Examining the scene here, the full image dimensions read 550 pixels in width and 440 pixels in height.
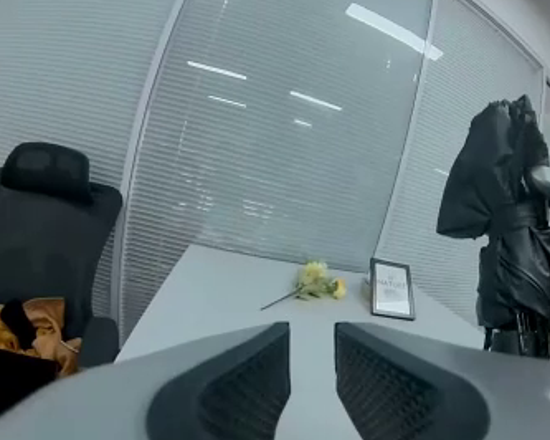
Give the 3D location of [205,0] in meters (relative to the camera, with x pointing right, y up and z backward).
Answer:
(-0.318, 0.890, -0.811)

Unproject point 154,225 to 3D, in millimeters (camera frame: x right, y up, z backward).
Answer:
(-491, -27, -986)

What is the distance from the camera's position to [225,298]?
0.66 meters

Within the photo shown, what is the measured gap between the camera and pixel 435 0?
2.854ft

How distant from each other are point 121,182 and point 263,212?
586 mm

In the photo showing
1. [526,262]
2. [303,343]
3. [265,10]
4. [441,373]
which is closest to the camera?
[441,373]

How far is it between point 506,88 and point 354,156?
120.9 cm

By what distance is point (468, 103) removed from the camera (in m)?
1.02

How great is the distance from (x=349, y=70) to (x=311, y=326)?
1.00 meters

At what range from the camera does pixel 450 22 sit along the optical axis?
915 mm

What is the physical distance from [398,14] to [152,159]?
1.31m

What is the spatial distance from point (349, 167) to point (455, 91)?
0.76 m

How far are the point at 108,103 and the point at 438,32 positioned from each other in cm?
160.6

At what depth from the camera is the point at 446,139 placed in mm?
1046

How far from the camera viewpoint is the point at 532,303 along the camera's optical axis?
0.13m

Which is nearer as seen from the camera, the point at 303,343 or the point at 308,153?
the point at 303,343

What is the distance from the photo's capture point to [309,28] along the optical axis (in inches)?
34.43

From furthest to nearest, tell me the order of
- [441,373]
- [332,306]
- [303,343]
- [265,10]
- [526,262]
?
[265,10]
[332,306]
[303,343]
[526,262]
[441,373]

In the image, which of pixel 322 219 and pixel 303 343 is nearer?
pixel 303 343

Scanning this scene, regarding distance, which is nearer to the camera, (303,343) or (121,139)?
(303,343)

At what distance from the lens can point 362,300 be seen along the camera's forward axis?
2.707ft

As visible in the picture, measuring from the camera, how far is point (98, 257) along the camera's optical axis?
814mm

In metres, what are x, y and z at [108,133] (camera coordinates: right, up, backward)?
(-0.677, 0.333, -0.891)
